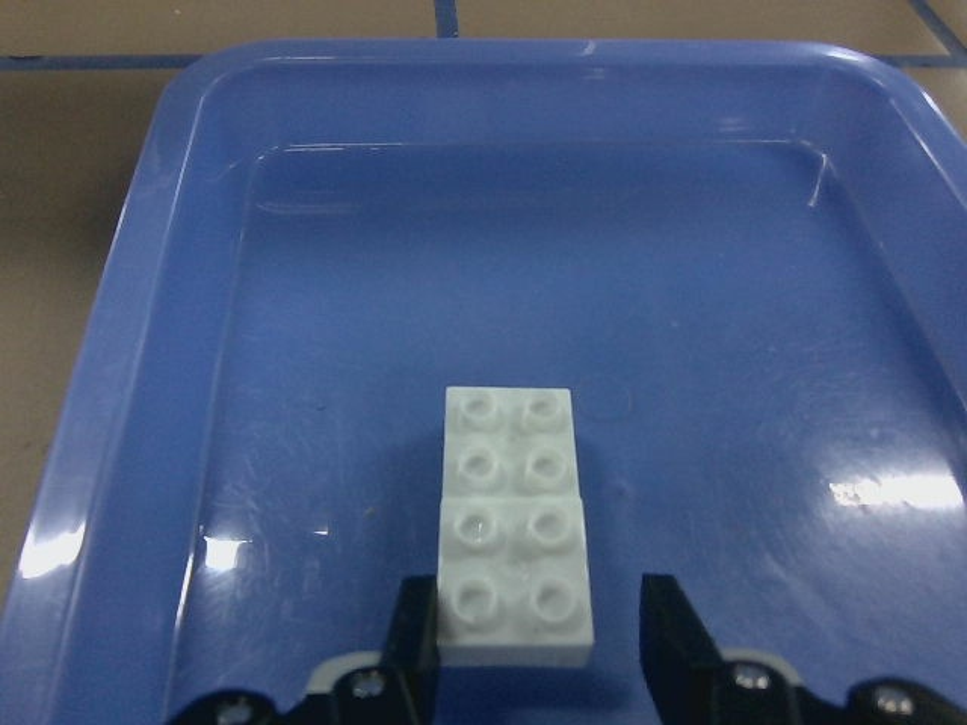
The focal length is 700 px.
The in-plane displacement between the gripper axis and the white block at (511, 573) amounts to 6 millimetres to the left and 14 millimetres up.
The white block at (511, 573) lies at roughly 150 millimetres from the camera.
